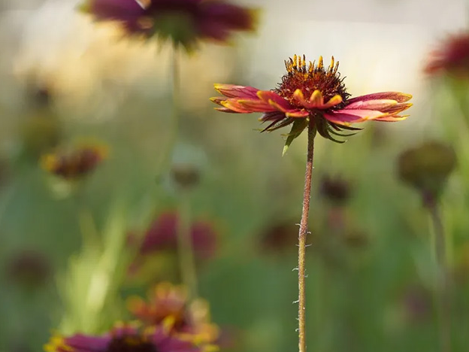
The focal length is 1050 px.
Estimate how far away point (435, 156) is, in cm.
40.1
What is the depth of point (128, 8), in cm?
40.8
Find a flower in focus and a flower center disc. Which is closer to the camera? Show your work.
Flower in focus: at (311, 101), depth: about 27.1 cm
Flower center disc: at (131, 351), depth: about 32.9 cm
Comparison: 27.1 < 32.9
Answer: flower in focus
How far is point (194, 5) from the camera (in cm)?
40.3
